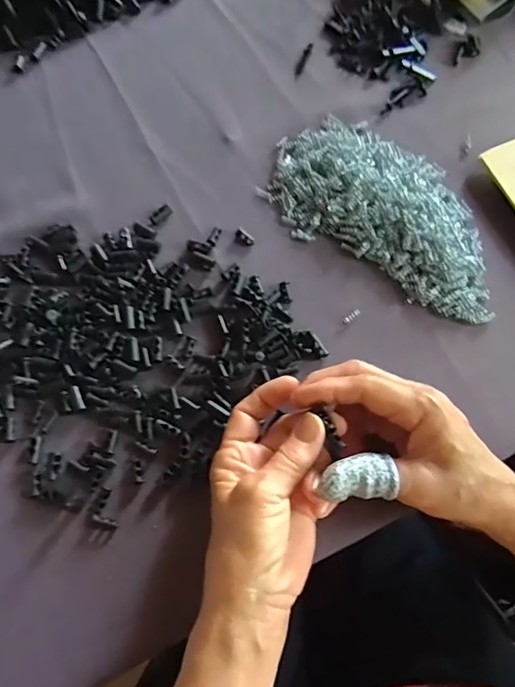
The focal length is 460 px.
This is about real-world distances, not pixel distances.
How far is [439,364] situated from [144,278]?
0.744 ft

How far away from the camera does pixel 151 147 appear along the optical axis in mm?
396

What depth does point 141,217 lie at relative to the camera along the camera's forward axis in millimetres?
368

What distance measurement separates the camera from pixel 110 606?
11.10 inches

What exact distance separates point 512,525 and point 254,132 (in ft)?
1.147

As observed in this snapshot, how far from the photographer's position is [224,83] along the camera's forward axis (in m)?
0.418

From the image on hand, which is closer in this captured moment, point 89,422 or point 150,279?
point 89,422

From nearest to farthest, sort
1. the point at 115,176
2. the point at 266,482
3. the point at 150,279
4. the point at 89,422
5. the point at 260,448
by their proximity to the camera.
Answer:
the point at 266,482 → the point at 260,448 → the point at 89,422 → the point at 150,279 → the point at 115,176

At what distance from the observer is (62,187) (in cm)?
38.2

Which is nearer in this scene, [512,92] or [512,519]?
[512,519]

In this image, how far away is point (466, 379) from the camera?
12.84 inches

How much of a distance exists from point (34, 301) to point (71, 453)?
0.389 feet

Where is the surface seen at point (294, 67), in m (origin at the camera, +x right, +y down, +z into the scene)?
(0.034, -0.256, 0.428)

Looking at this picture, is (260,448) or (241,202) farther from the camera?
(241,202)

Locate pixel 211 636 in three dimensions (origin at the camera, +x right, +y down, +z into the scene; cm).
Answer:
(-2.3, 14.7, 23.0)

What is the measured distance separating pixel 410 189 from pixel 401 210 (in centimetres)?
2.0

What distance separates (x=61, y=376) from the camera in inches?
12.79

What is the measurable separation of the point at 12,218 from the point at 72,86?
0.481ft

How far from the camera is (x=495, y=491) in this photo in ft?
0.816

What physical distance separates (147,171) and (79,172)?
58 mm

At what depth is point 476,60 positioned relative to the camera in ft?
1.418

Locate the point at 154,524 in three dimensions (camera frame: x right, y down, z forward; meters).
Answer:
(-0.067, 0.117, 0.297)

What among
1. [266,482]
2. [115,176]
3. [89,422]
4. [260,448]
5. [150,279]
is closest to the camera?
[266,482]
